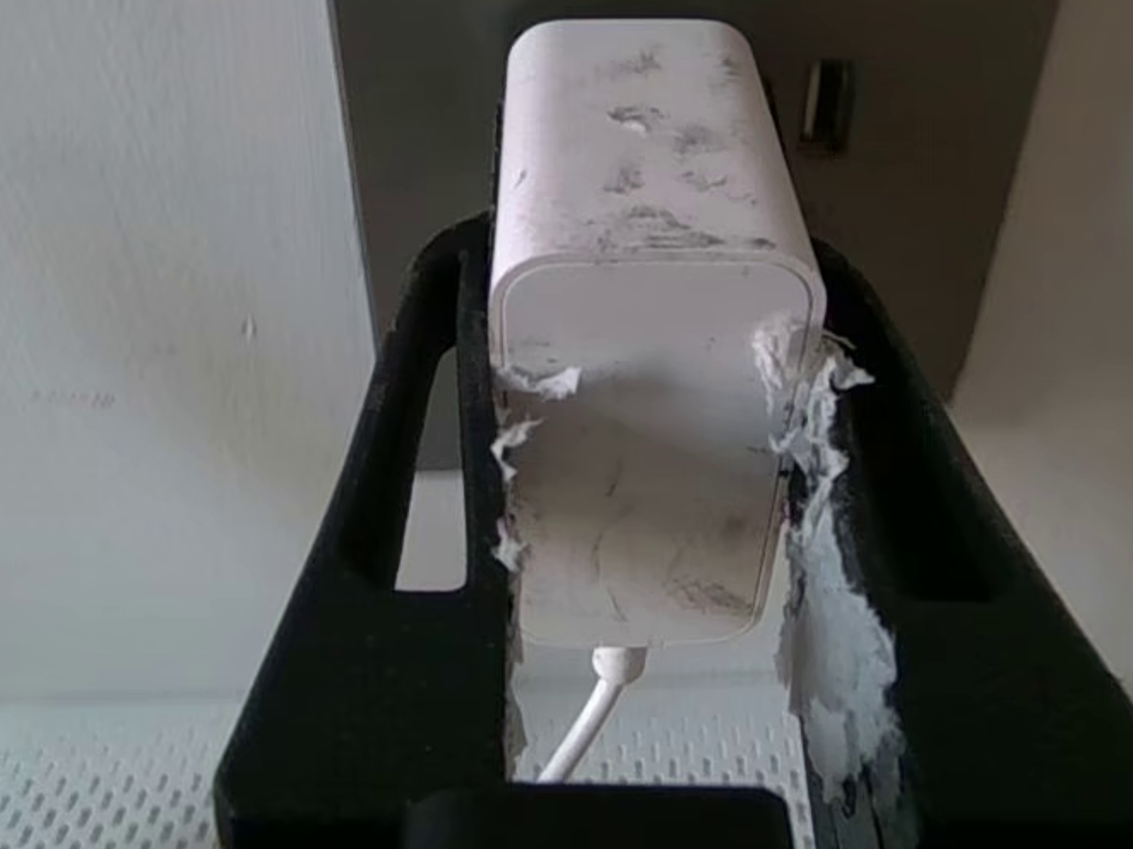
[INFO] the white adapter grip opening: 29 mm.
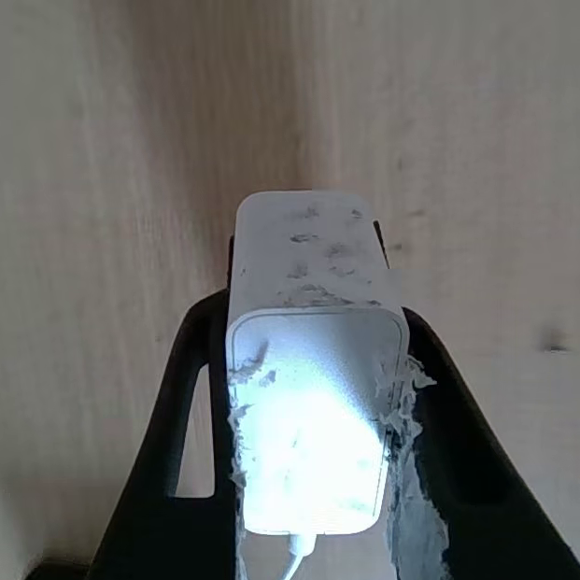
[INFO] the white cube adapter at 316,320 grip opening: 29 mm.
